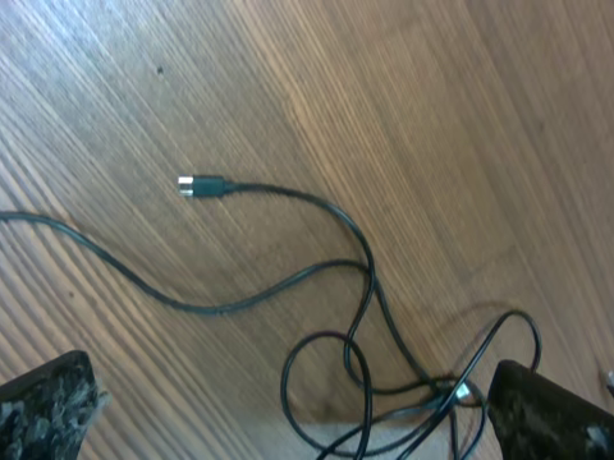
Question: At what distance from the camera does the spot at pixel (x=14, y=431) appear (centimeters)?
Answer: 6.8 cm.

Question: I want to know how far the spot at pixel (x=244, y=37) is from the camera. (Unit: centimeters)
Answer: 21.3 cm.

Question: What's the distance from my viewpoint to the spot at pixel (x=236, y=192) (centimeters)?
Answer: 22.4 cm.

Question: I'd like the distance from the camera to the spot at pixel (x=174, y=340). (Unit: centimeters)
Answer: 22.5 cm.

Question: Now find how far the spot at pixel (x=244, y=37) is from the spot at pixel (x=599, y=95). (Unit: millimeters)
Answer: 255 mm.

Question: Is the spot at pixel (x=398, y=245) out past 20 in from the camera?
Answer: No.

